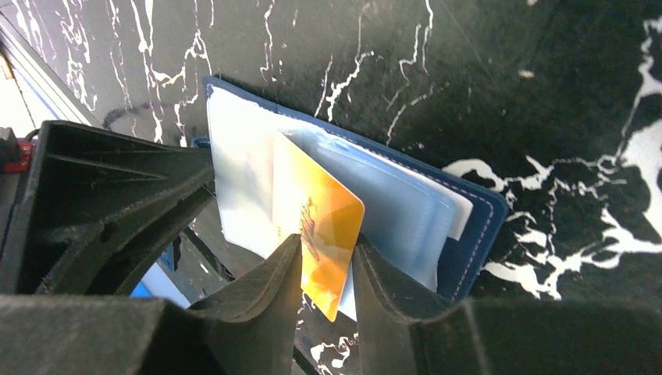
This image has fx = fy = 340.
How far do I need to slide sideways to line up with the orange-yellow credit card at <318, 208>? For the fingers to line up with the orange-yellow credit card at <318, 208>, the hand should shift 0.2 cm to the right.
